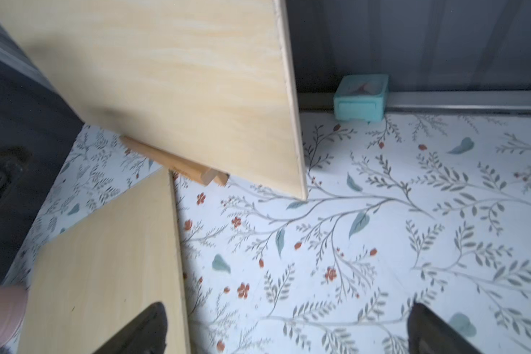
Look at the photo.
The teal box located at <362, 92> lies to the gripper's right.
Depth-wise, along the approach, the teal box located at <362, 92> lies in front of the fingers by 25 centimeters.
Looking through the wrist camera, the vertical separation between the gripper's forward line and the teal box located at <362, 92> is 4 centimeters up.
